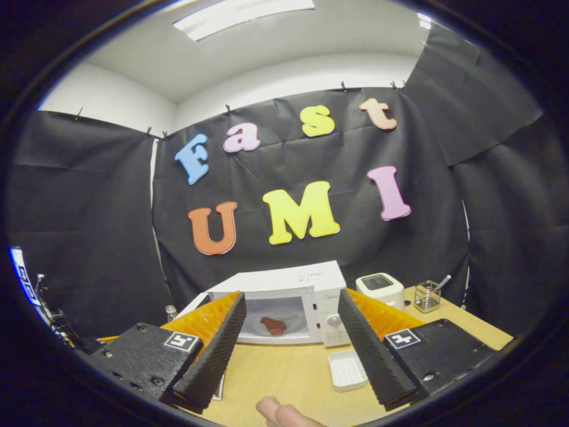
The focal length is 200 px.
Q: Give me the depth of the spot at pixel (220, 321).
A: 0.094 m
Q: At what distance from the camera does the spot at pixel (229, 166) appear?
A: 1.065 m
Q: What's the camera's distance to the spot at pixel (249, 86)?
A: 1.229 m
Q: Depth-wise, which is further back, the spot at pixel (406, 276) or the spot at pixel (364, 140)?
A: the spot at pixel (364, 140)
Q: At what distance from the camera does the spot at pixel (223, 217) appear?
A: 1.008 m
Q: Can you measure the spot at pixel (364, 140) to the spot at pixel (406, 276)?
A: 0.855 m
Q: For this image, determine the depth of the spot at pixel (348, 89).
A: 0.989 m
